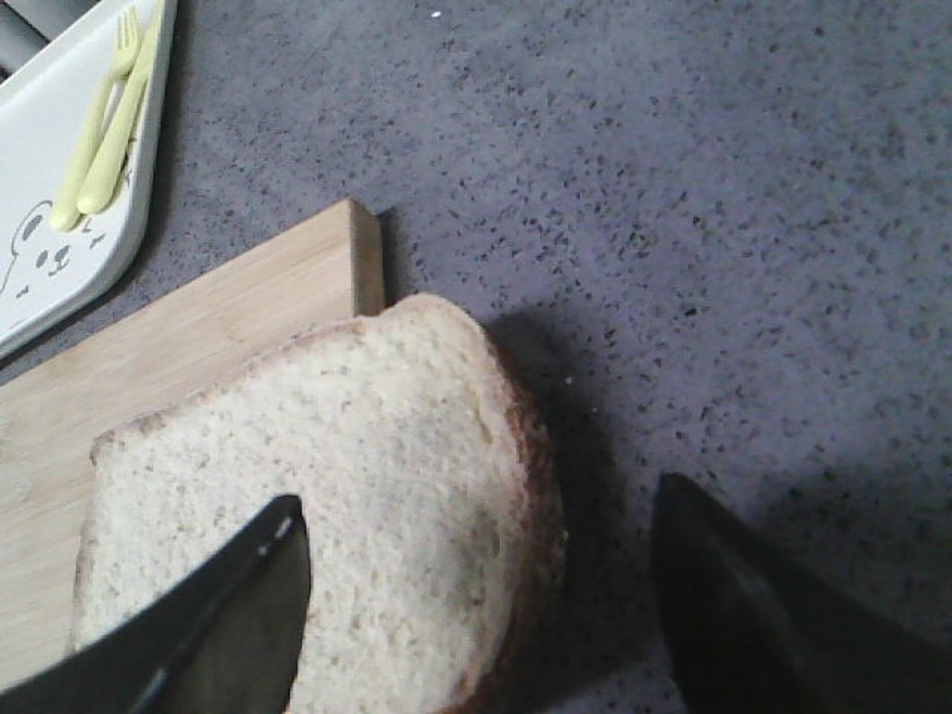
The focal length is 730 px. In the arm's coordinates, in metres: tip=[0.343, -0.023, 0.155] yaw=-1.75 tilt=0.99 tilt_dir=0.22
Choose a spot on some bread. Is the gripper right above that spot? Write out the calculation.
Bread: at (391, 417)
Spot straight below the gripper: (575, 578)
Gap right in the picture ≈ -0.038 m
Gap up in the picture ≈ 0.038 m
Picture right, in the arm's axes = (cos(yaw), sin(yaw)) = (cos(-1.75), sin(-1.75)) = (-0.178, -0.984)
Picture up, in the arm's axes = (-sin(yaw), cos(yaw)) = (0.984, -0.178)
Move = gap right × picture right + gap up × picture up = -0.038 × (-0.178, -0.984) + 0.038 × (0.984, -0.178) = (0.044, 0.031) m
New position = tip + move = (0.343, -0.023) + (0.044, 0.031) = (0.387, 0.008) m
Length of the move = √(0.044² + 0.031²) = 0.054 m
Lined up (within 0.02 m)? 0.054 ≥ 0.02, so no
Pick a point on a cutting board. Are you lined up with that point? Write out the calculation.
Cutting board: at (316, 274)
Spot straight below the gripper: (575, 578)
Gap right in the picture ≈ -0.084 m
Gap up in the picture ≈ 0.104 m
Picture right, in the arm's axes = (cos(yaw), sin(yaw)) = (cos(-1.75), sin(-1.75)) = (-0.178, -0.984)
Picture up, in the arm's axes = (-sin(yaw), cos(yaw)) = (0.984, -0.178)
Move = gap right × picture right + gap up × picture up = -0.084 × (-0.178, -0.984) + 0.104 × (0.984, -0.178) = (0.117, 0.064) m
New position = tip + move = (0.343, -0.023) + (0.117, 0.064) = (0.460, 0.041) m
Length of the move = √(0.117² + 0.064²) = 0.133 m
Lined up (within 0.02 m)? 0.133 ≥ 0.02, so no
